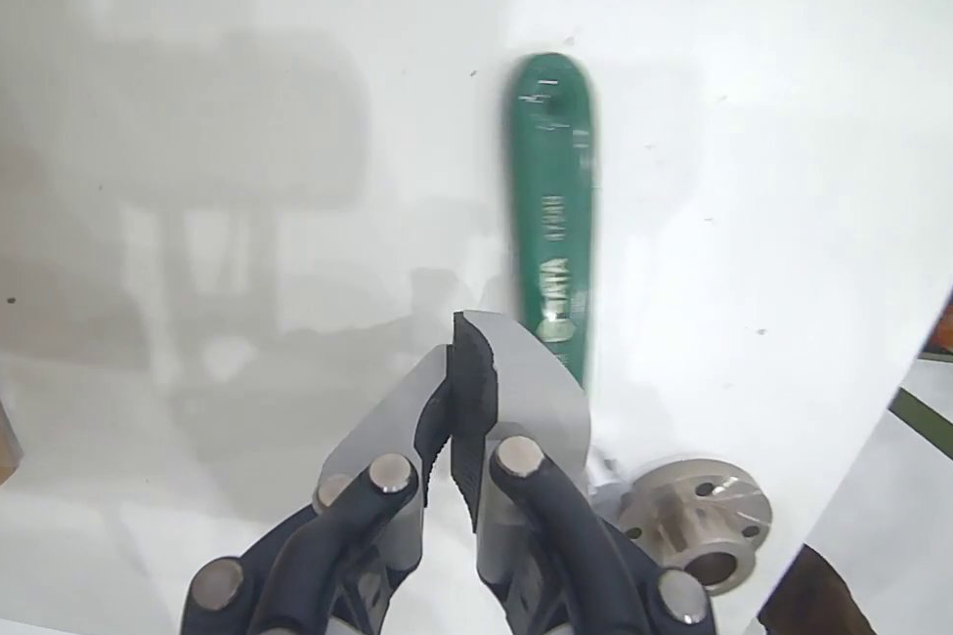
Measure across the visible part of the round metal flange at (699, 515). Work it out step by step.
Physical size: about 4.7 cm
Edge pixels: (636, 479), (756, 549)
Size in pixels = sqrt((756 - 636)^2 + (549 - 479)^2) = 139 px
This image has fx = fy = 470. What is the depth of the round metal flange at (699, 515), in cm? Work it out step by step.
Depth = focal length * physical size / size in pixels = 470 * 4.7 / 139 = 15.9 cm
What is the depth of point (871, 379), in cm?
14.2
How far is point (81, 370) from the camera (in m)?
0.156
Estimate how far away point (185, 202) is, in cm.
12.9
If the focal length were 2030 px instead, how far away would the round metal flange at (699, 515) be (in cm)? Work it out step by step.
Depth = focal length * physical size / size in pixels = 2030 * 4.7 / 139 = 68.6 cm
